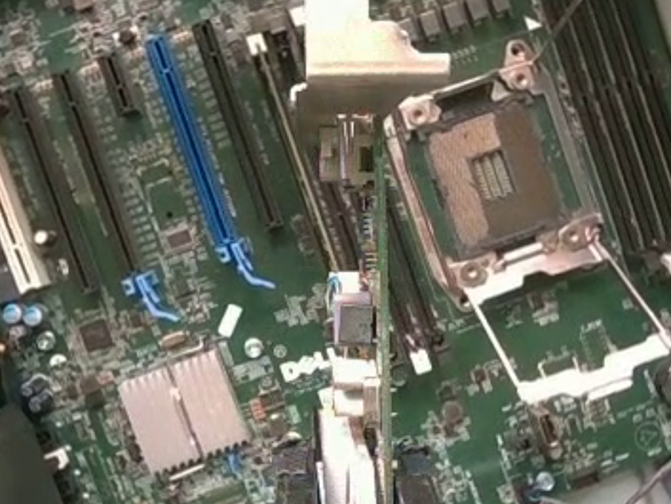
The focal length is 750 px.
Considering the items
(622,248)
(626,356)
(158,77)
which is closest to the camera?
(626,356)

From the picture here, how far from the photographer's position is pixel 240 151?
0.307 meters

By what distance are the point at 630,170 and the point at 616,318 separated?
0.065m

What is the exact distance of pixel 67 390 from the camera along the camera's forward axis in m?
0.315

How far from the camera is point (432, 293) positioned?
32.4cm

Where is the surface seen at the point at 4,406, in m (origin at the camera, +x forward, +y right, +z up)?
(0.288, -0.130, -0.060)

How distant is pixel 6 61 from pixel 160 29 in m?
0.066

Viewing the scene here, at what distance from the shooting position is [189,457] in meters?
0.309

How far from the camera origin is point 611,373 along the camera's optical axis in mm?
279

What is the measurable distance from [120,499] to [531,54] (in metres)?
0.260

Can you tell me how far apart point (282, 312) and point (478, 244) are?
8.9cm

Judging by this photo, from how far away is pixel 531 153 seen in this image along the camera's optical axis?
0.323 m

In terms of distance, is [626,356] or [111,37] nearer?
[626,356]

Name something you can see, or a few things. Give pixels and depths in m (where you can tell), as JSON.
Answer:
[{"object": "gpu", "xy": [352, 339]}, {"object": "open CPU socket", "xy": [493, 177], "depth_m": 0.323}, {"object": "heatsink", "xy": [177, 406], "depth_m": 0.309}]

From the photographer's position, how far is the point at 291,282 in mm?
320

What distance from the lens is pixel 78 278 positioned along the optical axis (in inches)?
12.05

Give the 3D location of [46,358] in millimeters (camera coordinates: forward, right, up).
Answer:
(314, -123, -45)
